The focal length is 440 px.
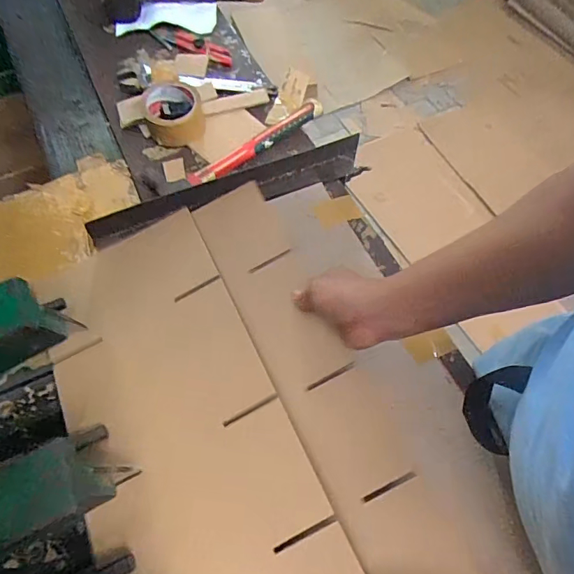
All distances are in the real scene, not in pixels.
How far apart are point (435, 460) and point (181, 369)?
41.1cm

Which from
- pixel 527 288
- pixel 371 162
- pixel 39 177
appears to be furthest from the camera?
pixel 371 162

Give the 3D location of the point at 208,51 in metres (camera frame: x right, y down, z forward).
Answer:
(-0.152, -0.456, 0.842)

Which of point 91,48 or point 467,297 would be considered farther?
point 91,48

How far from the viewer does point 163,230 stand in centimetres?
63.2

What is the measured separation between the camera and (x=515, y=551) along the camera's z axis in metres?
0.465

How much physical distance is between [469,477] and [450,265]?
9.95 inches

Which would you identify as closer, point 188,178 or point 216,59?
point 188,178

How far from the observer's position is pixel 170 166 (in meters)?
0.713

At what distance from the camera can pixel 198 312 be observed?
699 millimetres

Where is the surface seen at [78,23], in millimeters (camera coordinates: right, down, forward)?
(-441, -558, 922)

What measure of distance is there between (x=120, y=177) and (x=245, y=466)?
0.493 m

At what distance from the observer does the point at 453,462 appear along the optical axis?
507mm

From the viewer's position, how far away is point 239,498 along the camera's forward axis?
0.660m

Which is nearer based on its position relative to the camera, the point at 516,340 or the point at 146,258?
the point at 516,340

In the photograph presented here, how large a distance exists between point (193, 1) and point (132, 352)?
0.750m

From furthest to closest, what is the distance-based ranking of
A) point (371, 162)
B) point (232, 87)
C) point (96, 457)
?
1. point (371, 162)
2. point (232, 87)
3. point (96, 457)

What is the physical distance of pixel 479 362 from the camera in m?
0.580

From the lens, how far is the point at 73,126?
879 millimetres

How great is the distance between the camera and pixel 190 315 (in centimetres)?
70.6

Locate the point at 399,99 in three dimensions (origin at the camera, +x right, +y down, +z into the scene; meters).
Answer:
(0.549, -0.919, 2.135)

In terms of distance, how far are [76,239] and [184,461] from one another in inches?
14.41

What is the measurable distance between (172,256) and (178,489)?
34.4cm
